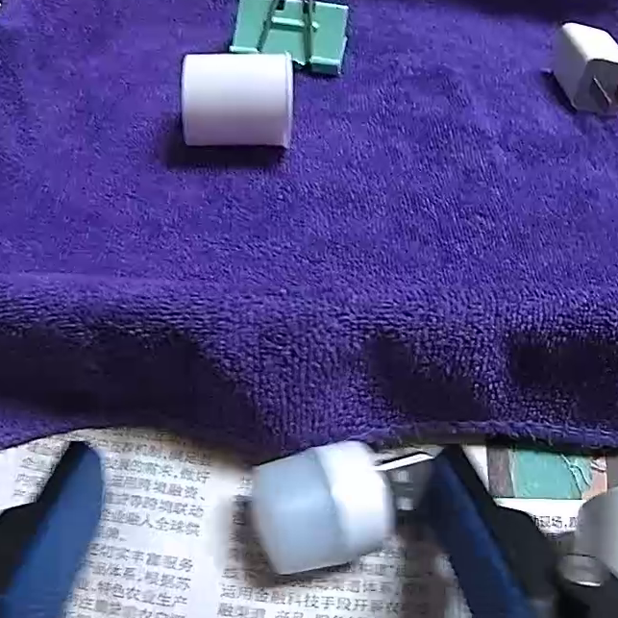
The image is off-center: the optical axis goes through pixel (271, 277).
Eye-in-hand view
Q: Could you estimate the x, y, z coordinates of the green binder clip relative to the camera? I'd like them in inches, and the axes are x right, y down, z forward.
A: (0.6, -3.9, 7.9)
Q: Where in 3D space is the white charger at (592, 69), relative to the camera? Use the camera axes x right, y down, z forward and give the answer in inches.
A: (4.9, -3.5, 7.4)
